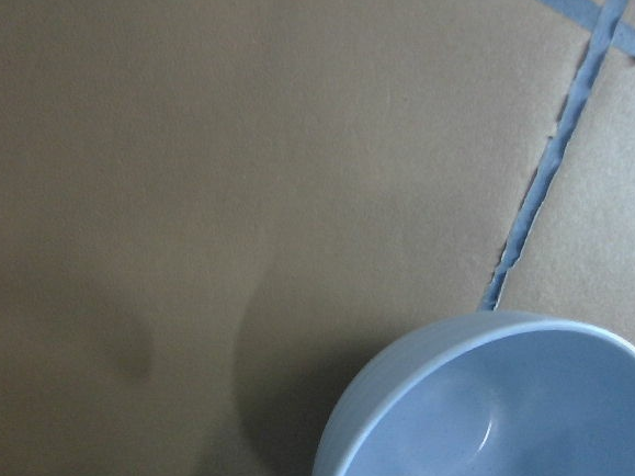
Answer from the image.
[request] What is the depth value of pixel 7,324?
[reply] 16.2 cm.
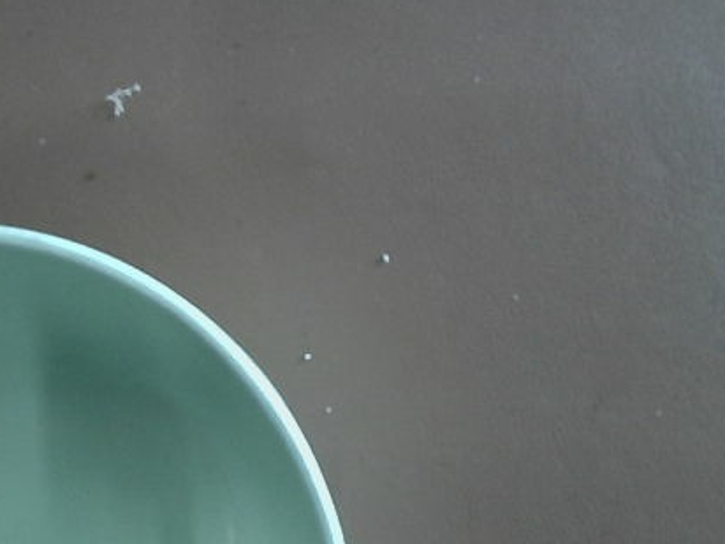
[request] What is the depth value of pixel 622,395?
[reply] 18.5 cm.
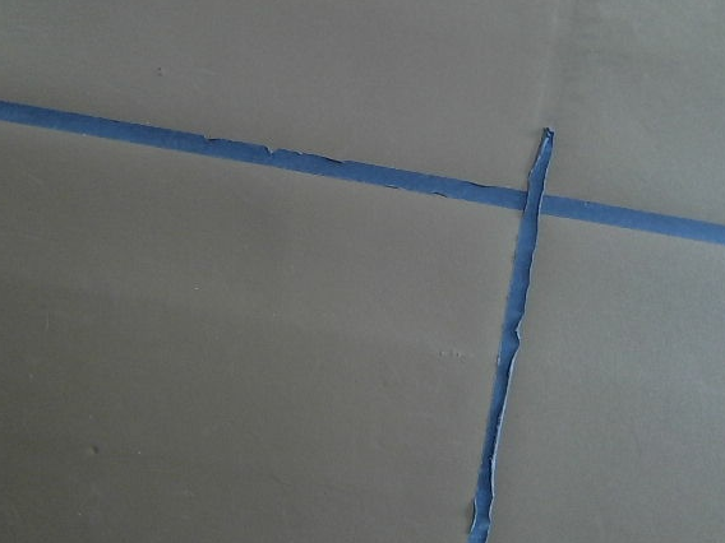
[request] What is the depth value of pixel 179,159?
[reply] 29.9 cm.
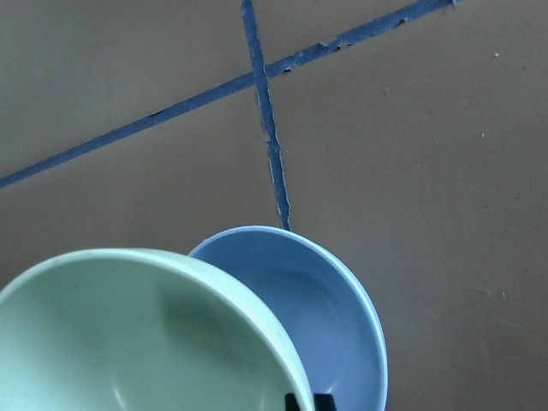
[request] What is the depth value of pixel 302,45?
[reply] 27.0 cm.
